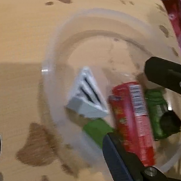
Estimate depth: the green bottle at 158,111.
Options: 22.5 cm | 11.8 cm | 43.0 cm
22.5 cm
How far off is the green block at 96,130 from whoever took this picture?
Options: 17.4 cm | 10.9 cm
17.4 cm
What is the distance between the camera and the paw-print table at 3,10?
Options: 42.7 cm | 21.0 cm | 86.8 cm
21.0 cm
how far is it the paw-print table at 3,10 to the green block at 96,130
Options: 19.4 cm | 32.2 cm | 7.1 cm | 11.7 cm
19.4 cm
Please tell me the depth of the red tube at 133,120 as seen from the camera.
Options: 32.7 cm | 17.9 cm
17.9 cm
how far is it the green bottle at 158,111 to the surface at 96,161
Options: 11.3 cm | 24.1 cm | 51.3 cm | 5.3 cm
11.3 cm
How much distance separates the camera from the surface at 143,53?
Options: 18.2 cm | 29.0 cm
29.0 cm
